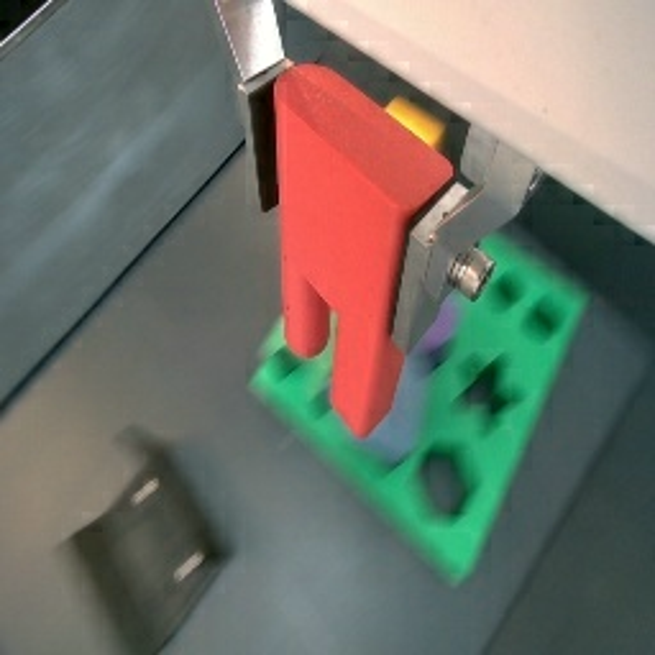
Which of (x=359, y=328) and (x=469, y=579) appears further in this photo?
(x=469, y=579)

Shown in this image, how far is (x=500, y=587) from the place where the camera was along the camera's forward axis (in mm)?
364

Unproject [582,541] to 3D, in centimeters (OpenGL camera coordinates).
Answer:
(23.2, -14.2, -35.0)

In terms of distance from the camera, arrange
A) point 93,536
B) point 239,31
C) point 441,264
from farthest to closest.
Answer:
point 93,536
point 239,31
point 441,264

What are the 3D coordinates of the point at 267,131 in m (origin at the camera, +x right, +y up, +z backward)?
(-0.019, 0.053, -0.144)

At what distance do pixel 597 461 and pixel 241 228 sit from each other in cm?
43.1

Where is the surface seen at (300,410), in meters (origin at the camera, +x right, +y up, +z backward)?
(-0.019, -0.059, -0.380)

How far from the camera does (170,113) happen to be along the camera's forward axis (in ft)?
1.63

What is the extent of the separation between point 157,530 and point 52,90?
1.258 feet

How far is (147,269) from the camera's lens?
19.73 inches

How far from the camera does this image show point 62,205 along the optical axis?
0.46 meters

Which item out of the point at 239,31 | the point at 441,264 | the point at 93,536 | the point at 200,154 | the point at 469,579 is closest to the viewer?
the point at 441,264

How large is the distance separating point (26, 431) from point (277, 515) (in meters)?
0.31

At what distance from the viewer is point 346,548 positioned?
0.39 m

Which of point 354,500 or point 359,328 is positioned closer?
point 359,328

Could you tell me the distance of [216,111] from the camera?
0.52 meters

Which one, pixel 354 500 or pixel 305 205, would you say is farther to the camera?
pixel 354 500

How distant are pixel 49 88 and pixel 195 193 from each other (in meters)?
0.17

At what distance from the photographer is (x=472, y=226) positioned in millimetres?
99

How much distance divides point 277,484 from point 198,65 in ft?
1.31

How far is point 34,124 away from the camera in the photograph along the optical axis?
44.3cm

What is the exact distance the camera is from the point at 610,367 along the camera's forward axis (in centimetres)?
40.8

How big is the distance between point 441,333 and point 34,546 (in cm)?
44.9
